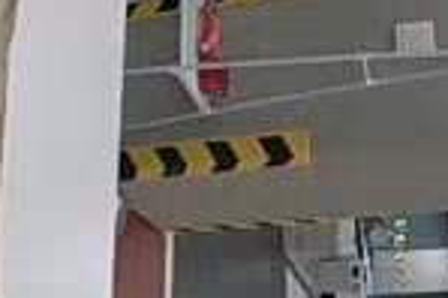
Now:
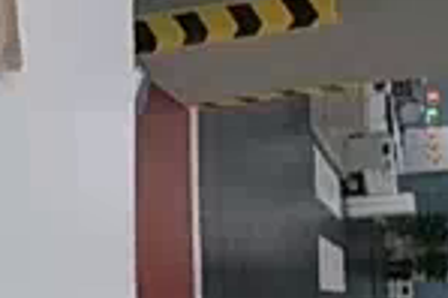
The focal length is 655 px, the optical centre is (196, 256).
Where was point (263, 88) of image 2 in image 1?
[238, 218]
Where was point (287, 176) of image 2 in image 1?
[259, 296]
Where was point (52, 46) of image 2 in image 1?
[39, 245]
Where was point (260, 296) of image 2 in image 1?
out of view
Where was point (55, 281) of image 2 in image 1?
out of view
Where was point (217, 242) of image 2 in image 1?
out of view
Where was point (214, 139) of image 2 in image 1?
[189, 262]
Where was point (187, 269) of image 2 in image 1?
out of view
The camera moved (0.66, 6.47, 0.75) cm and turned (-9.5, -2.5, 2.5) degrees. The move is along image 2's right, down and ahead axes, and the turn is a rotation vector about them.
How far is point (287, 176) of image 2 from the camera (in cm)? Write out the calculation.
In image 1: (259, 296)
Lens distortion: small
Corrected for the turn = (259, 296) rotated by (9.5, 2.5, -2.5) degrees = (288, 184)
Disparity in y = 184 − 176 = 8 px, too small to triangulate
Estimated depth ≈ 545.0 cm
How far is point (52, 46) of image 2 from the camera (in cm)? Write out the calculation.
In image 1: (39, 245)
Lens distortion: small
Corrected for the turn = (39, 245) rotated by (9.5, 2.5, -2.5) degrees = (64, 142)
Disparity in y = 142 − 46 = 96 px
Pixels from centre = 142 − 256 = -114 px
Depth = (focal length × move down − pixels from centre × move ahead) ÷ disparity = (655 × 6.47 − (-114) × 0.75) ÷ 96 = (4237.85 − (-85.5)) ÷ 96 = 4323.35 ÷ 96 = 45.0 cm
